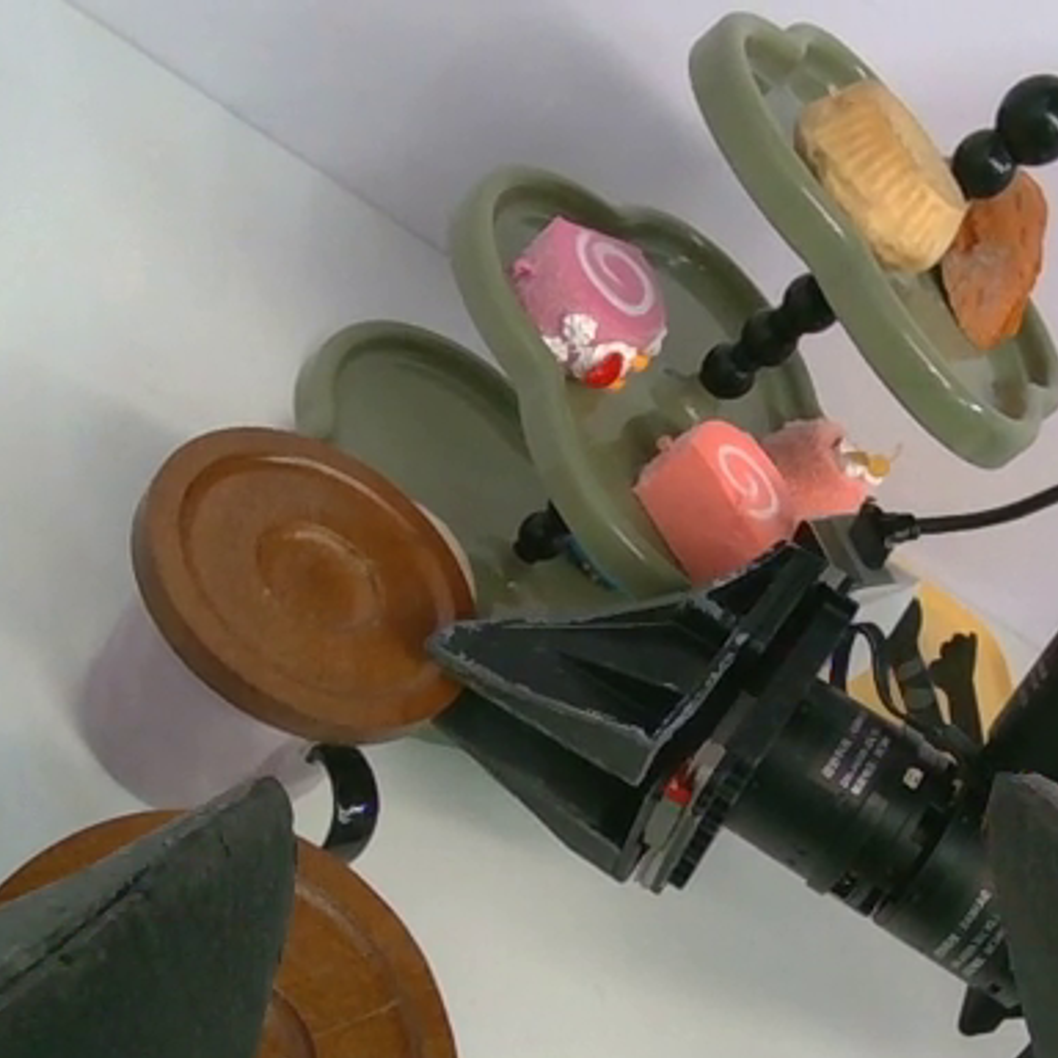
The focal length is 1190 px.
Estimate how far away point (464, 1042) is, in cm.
42.3
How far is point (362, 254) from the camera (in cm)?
64.9
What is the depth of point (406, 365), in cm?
60.5
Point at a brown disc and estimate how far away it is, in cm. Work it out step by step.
Location: (301, 582)
Edges: (146, 497), (431, 660)
Size in the image = sqrt((431 - 146)**2 + (660 - 497)**2) = 328 px
Physical size ~ 9.4 cm
Depth = focal length * physical size / size in the image = 1190 * 9.4 / 328 = 34.1 cm
